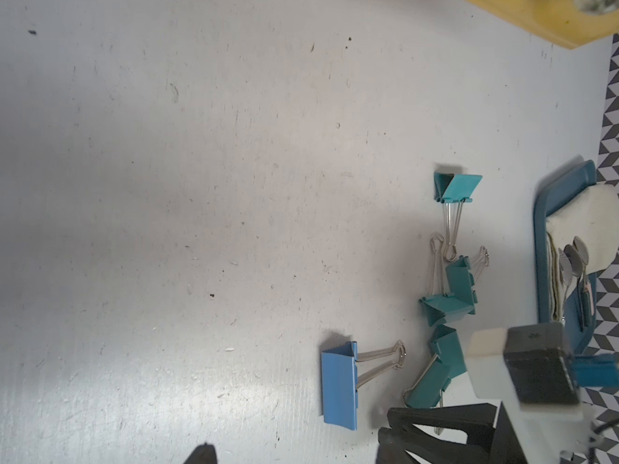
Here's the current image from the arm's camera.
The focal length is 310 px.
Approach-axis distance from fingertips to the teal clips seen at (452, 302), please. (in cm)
19.9 cm
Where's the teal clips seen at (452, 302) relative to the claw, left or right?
Right
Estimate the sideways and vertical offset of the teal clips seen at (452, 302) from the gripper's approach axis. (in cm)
Right 16.5 cm, down 7.2 cm
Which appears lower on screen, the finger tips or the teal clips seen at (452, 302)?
The finger tips
